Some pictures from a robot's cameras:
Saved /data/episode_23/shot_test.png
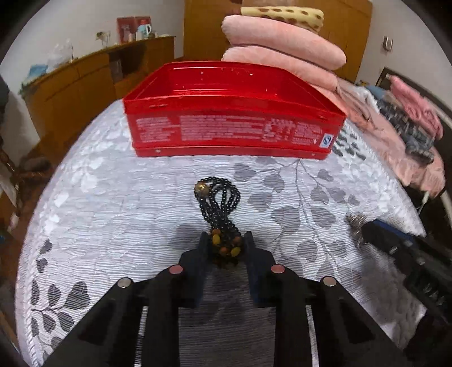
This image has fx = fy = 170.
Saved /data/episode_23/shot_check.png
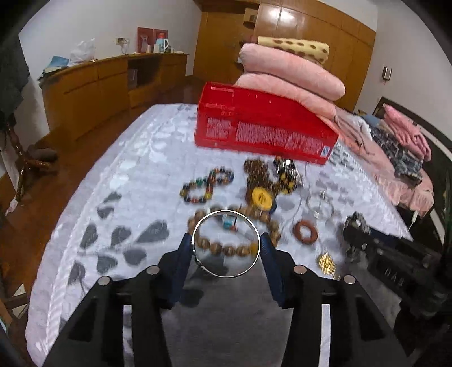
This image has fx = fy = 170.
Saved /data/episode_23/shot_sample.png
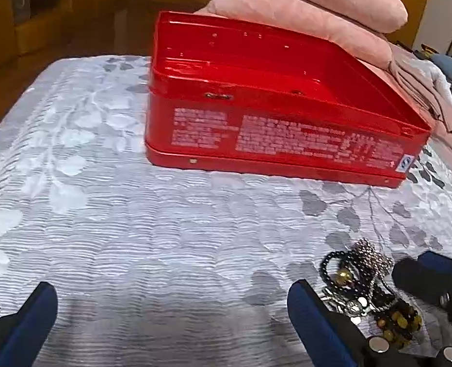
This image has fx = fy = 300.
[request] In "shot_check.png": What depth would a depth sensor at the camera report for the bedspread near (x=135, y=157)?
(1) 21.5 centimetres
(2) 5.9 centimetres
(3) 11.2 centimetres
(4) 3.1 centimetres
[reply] 1
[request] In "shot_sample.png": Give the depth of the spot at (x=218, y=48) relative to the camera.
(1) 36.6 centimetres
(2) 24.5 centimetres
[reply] 1
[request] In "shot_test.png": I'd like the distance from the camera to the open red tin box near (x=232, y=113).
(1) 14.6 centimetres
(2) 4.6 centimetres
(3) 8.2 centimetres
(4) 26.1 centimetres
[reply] 1
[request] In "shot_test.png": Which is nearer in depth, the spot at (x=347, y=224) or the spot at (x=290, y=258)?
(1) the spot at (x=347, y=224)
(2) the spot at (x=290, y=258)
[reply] 2
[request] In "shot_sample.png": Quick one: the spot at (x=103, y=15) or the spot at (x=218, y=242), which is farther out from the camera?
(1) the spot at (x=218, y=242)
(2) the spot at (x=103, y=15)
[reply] 2
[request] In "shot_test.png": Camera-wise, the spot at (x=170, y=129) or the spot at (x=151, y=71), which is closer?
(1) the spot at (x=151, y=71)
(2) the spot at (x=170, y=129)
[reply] 2
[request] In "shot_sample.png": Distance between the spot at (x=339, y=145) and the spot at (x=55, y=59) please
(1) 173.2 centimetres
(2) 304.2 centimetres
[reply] 1
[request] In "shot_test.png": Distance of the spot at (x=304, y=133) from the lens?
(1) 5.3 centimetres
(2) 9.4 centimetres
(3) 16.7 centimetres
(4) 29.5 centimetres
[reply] 3
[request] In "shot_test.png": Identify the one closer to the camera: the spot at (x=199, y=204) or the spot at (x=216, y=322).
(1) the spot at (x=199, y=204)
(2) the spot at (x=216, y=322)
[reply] 2
